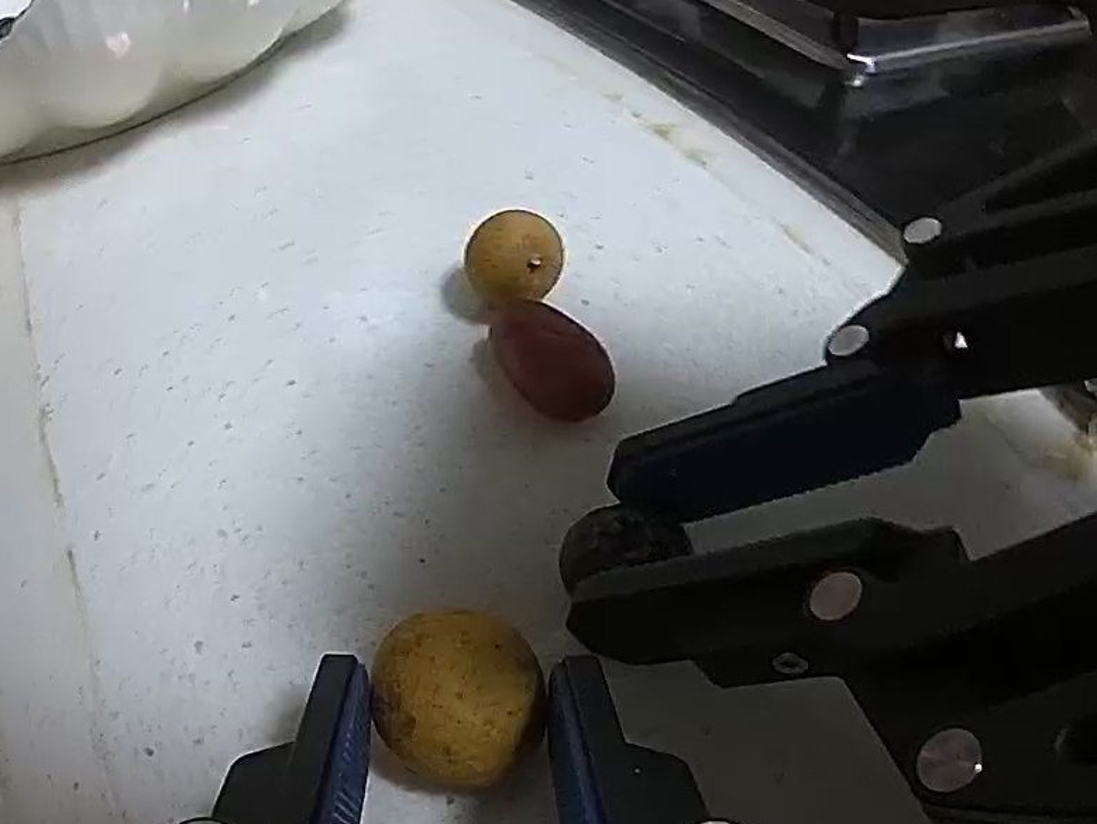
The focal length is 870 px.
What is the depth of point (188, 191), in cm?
24.2
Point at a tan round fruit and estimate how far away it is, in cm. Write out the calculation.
Pixel: (454, 675)
Opposite edges: (457, 610), (457, 786)
Size in the image = 786 - 610 = 176 px
True size ≈ 2.5 cm
Depth = focal length · true size / size in the image = 870 · 2.5 / 176 = 12.4 cm
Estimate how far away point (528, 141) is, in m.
0.244
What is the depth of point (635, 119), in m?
0.250
